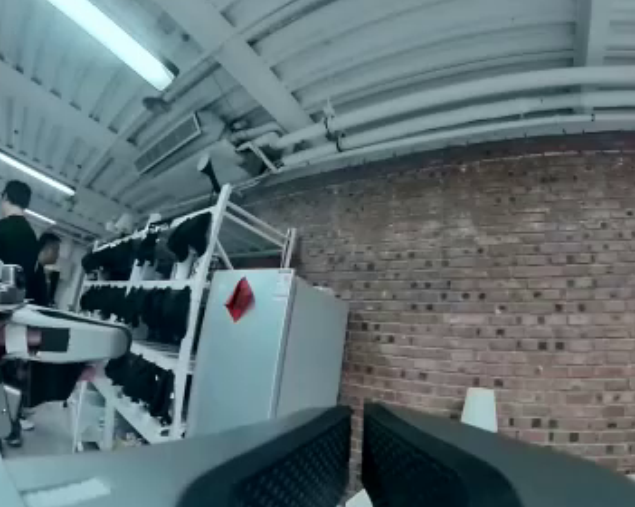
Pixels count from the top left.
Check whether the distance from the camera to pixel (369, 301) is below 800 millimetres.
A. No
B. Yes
A
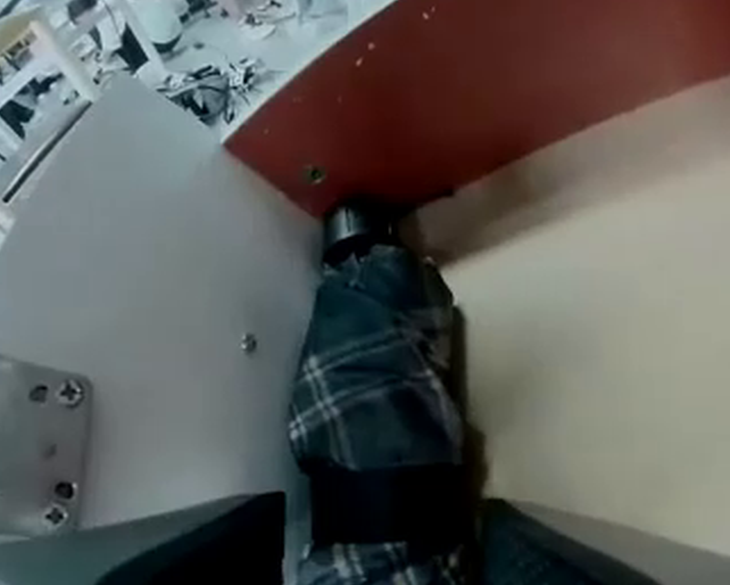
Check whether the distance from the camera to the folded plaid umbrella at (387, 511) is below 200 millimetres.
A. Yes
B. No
A
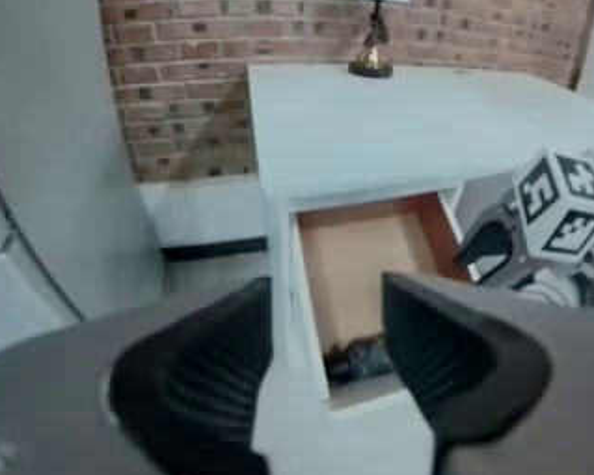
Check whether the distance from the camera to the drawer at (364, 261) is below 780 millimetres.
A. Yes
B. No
A
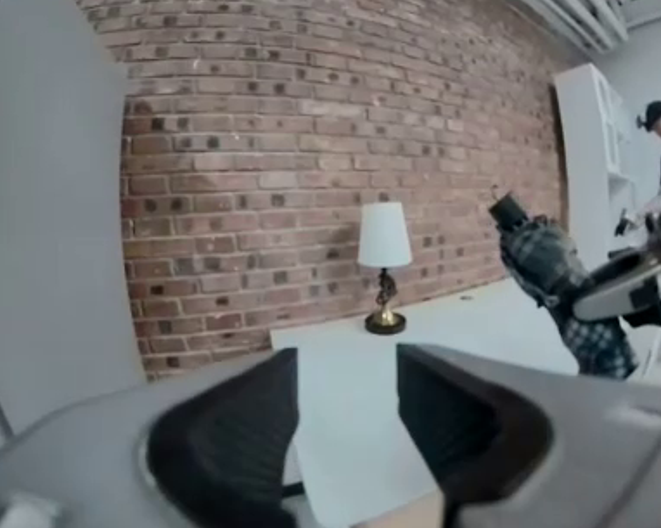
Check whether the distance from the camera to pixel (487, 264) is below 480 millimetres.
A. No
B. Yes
A
